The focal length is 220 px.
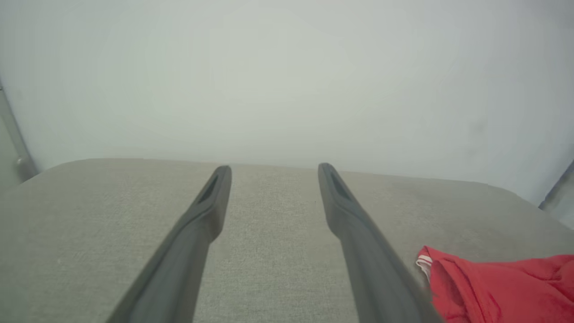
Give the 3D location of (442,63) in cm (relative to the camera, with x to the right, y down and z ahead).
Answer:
(43.9, -25.6, 60.0)

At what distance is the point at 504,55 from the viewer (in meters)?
0.603

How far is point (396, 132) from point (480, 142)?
328 mm

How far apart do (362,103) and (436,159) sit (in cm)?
35.7

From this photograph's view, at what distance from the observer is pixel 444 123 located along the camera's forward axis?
26.90 inches

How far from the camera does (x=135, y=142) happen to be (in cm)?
63.7

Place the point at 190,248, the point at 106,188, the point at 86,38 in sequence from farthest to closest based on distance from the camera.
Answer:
the point at 86,38 → the point at 106,188 → the point at 190,248

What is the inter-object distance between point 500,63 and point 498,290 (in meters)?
0.682

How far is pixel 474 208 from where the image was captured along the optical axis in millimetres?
435

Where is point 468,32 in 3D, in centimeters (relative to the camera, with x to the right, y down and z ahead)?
(49.5, -33.0, 56.9)

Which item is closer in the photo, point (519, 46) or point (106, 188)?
point (106, 188)

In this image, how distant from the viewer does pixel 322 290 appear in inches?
9.59

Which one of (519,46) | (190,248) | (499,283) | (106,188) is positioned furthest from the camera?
(519,46)

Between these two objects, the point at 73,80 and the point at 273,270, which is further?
the point at 73,80

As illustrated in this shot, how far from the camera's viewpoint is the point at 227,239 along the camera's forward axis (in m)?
0.290

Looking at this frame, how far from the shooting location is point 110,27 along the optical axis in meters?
0.501

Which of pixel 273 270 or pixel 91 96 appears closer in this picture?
pixel 273 270

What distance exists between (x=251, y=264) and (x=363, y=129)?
53.6 centimetres

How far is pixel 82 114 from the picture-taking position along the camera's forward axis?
589 mm

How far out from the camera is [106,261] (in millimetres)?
243

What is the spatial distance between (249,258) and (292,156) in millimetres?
442

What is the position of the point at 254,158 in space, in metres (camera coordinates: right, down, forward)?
(-0.095, 0.013, 0.684)

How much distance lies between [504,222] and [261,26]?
662 mm
